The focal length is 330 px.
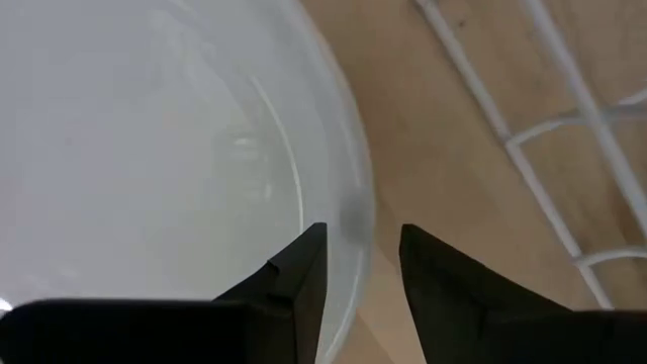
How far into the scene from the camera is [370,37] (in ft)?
0.45

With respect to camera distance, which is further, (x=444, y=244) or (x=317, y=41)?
(x=317, y=41)

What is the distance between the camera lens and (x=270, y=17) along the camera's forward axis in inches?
5.23

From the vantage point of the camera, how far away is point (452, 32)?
5.27 inches

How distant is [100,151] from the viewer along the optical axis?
0.15m

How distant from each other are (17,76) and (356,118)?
15.2cm

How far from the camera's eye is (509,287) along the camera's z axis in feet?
0.21

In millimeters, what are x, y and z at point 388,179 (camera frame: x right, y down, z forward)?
(29, -3, 151)

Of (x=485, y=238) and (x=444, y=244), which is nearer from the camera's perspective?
(x=444, y=244)

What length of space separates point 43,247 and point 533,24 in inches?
9.65

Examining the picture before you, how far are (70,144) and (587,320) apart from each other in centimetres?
19.0

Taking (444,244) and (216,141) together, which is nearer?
(444,244)

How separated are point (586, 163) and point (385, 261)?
10.1cm

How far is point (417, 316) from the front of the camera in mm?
91

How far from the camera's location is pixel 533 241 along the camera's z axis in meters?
0.16

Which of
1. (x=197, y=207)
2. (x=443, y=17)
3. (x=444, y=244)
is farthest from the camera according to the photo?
(x=197, y=207)

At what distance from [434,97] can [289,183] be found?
0.241 ft

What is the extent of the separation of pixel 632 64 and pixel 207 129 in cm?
18.2

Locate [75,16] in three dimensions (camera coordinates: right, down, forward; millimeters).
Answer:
(-107, -72, 138)

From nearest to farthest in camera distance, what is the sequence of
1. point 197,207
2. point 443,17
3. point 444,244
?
point 444,244 < point 443,17 < point 197,207

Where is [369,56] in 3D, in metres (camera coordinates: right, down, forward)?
(0.018, -0.054, 0.138)

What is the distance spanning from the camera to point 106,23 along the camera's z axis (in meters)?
0.14

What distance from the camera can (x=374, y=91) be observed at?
14.1 cm
